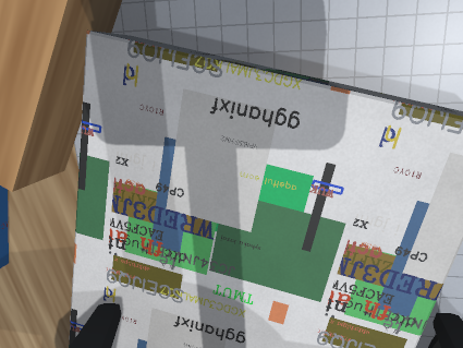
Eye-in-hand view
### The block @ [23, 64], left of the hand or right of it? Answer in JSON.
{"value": "left"}

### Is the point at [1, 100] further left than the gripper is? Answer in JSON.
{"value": true}

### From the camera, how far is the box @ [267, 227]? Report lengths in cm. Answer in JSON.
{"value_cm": 13.0}

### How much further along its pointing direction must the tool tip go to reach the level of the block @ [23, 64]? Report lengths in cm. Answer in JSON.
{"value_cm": 2.8}

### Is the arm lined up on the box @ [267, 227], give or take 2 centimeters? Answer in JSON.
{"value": false}

